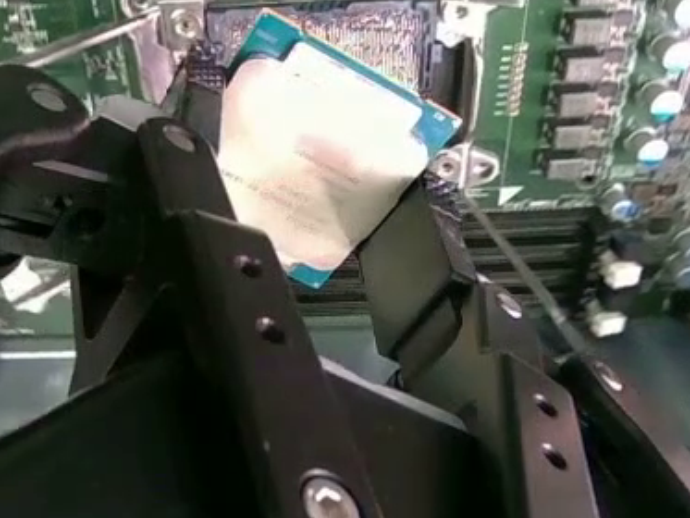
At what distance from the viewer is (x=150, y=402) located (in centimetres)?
7.1

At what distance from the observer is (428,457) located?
87 mm

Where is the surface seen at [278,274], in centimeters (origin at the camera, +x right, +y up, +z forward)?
(-0.8, -0.2, 8.7)

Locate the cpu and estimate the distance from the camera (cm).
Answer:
(315, 150), 14.5 cm

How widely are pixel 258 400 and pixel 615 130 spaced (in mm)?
179

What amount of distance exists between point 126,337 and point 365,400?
3.1cm

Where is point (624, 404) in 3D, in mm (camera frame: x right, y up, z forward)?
(40, -21, 114)

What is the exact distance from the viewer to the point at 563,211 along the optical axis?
23.4cm

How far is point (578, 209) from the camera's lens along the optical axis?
234mm

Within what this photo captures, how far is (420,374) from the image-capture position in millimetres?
124

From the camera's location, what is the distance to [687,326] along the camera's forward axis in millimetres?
264

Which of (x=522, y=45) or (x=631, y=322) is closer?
(x=522, y=45)

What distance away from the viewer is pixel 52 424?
0.064 m

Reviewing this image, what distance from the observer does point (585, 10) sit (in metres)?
0.193

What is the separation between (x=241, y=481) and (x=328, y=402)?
0.013 meters

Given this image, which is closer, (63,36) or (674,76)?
(63,36)

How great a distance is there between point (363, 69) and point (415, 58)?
60mm
